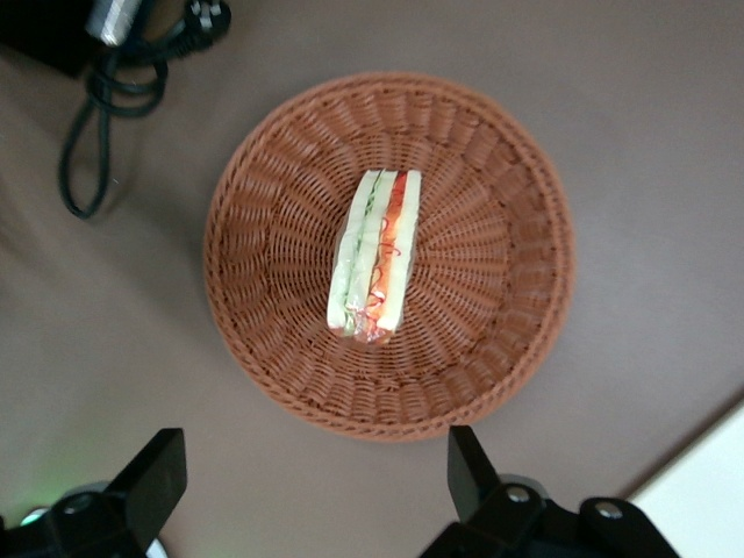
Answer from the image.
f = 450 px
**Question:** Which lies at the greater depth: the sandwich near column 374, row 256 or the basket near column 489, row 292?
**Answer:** the basket

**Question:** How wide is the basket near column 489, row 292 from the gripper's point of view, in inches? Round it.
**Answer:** about 12 in

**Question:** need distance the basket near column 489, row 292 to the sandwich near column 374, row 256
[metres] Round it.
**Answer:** about 0.13 m

